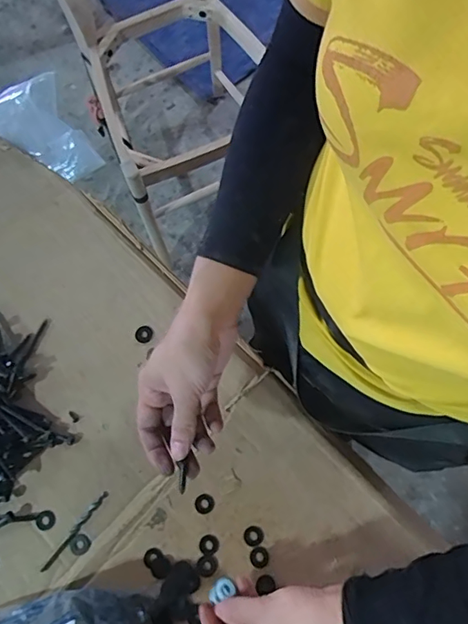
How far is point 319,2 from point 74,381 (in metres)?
0.434

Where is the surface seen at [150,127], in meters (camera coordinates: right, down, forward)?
(-0.273, -0.602, 1.592)

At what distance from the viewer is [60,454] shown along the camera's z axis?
529 mm

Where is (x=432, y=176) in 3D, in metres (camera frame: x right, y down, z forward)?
(0.078, -0.053, 0.194)

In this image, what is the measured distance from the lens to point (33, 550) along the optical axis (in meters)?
0.501

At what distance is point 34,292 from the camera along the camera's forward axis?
581 millimetres

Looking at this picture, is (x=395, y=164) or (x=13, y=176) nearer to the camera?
(x=395, y=164)

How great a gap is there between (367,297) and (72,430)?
0.374m

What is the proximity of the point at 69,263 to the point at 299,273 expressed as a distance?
30.6 centimetres

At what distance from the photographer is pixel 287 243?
423 mm

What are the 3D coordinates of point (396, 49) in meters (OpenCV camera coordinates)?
(0.061, -0.098, 0.184)

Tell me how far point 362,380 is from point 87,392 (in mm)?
306

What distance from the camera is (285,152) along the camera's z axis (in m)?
0.385

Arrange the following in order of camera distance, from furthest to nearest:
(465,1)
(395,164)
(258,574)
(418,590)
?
1. (258,574)
2. (418,590)
3. (395,164)
4. (465,1)

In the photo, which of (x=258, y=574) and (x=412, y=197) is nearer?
(x=412, y=197)

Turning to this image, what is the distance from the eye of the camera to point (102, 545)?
1.640 feet

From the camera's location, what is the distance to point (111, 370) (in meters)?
0.552

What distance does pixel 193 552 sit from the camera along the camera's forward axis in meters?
0.498

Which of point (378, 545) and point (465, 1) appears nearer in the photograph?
point (465, 1)

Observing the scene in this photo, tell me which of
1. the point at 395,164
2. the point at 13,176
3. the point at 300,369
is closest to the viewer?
the point at 395,164

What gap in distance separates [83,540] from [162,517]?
83mm

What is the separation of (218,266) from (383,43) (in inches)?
8.89

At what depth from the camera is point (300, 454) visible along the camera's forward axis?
0.517m
